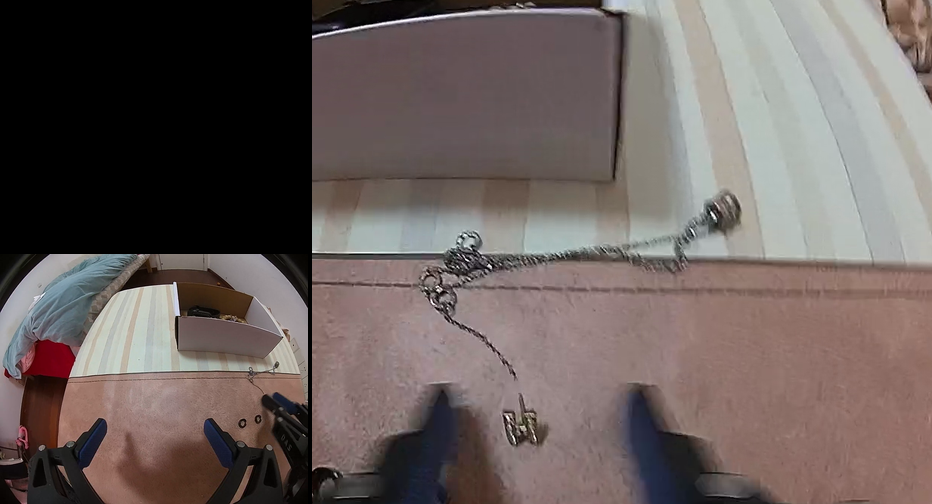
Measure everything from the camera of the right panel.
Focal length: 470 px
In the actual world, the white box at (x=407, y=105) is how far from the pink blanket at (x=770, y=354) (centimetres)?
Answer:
roughly 13.5 centimetres
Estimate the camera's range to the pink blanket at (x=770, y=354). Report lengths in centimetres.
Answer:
roughly 13.9 centimetres
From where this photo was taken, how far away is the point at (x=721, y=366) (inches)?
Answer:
roughly 5.4 inches
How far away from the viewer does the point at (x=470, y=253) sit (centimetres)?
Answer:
roughly 14.7 centimetres
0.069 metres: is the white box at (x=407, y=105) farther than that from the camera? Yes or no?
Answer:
yes
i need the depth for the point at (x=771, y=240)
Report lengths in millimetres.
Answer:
roughly 158 millimetres
